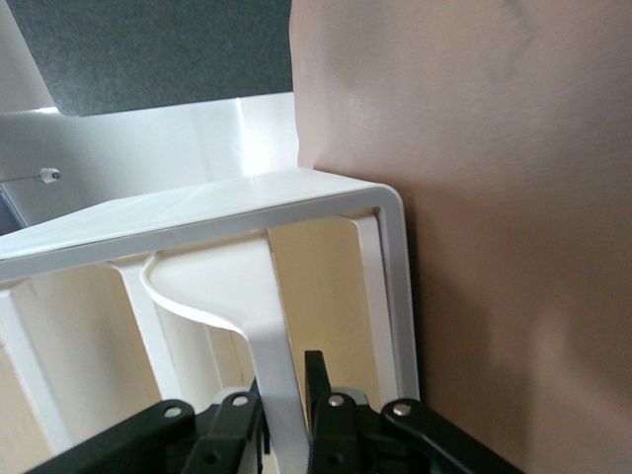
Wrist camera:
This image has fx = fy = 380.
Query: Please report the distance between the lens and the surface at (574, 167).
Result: roughly 106 millimeters
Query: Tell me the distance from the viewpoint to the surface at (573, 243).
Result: roughly 111 millimeters
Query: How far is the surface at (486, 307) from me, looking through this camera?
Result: roughly 164 millimeters
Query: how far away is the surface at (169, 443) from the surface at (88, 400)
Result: roughly 184 millimeters
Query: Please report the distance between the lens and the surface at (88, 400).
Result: roughly 244 millimeters
